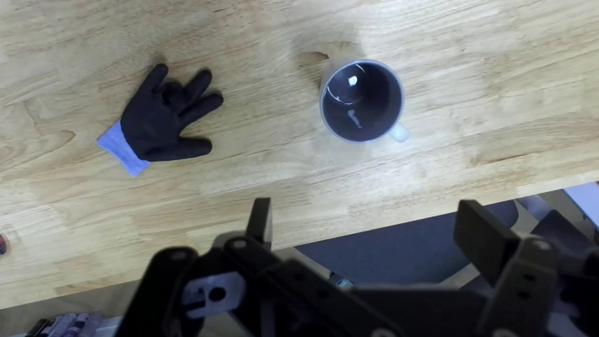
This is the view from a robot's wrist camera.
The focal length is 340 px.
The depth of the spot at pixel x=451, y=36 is 17.2 inches.
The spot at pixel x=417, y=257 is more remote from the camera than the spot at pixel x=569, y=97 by 14.7 inches.
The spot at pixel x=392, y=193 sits 20.7 inches from the camera.
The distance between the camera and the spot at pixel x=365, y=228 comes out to 21.8 inches.
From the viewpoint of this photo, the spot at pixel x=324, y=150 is 19.6 inches away.
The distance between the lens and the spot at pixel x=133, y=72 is 17.9 inches.
